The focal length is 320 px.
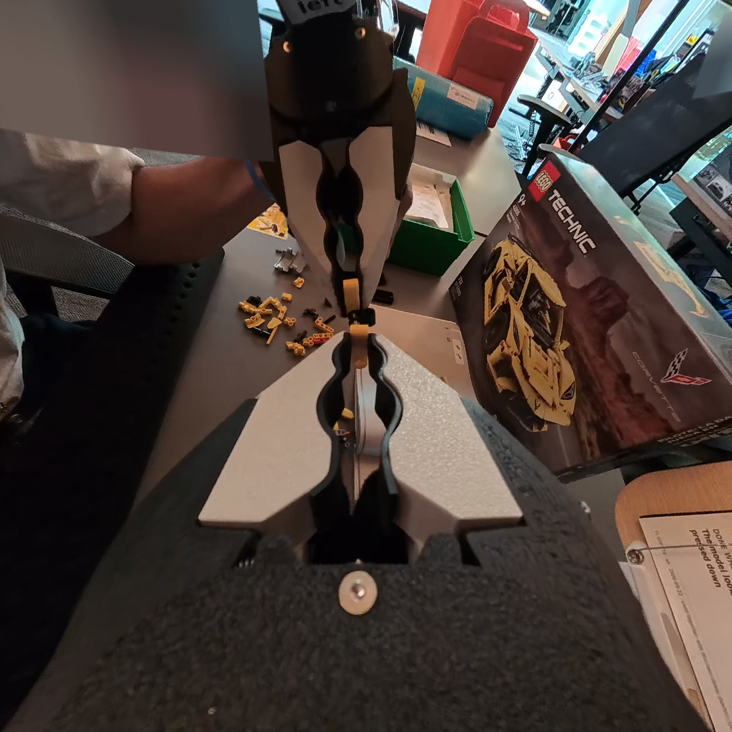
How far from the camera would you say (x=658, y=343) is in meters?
0.293

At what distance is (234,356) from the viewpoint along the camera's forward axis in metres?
0.428

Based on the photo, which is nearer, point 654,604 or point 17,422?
point 654,604

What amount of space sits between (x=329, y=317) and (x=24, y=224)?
1.469ft

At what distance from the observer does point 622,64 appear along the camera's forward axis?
8.348 feet

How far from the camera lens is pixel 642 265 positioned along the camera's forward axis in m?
0.316

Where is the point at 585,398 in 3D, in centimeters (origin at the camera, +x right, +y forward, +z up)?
(23.6, 34.9, -3.5)

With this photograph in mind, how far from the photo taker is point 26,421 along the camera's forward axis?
13.71 inches

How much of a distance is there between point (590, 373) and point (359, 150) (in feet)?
1.060

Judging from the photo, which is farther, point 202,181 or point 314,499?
point 202,181

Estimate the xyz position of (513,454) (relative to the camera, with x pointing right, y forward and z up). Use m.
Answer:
(0.035, 0.078, -0.021)

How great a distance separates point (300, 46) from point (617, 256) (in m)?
0.343

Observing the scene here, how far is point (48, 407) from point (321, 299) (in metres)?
0.353

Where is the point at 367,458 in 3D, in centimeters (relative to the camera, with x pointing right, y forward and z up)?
(0.1, 40.0, -11.5)

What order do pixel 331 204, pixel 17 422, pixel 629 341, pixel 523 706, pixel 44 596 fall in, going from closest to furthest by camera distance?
1. pixel 523 706
2. pixel 331 204
3. pixel 44 596
4. pixel 629 341
5. pixel 17 422

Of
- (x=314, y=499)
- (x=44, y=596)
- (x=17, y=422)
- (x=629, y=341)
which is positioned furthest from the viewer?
(x=17, y=422)

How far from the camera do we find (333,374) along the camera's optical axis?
106 mm

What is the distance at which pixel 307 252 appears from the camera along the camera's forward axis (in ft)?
0.598

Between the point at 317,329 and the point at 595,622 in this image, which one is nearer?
the point at 595,622

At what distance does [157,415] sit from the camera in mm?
341

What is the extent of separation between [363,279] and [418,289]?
464mm

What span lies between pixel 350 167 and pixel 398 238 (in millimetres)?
421

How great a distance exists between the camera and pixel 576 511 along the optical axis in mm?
65
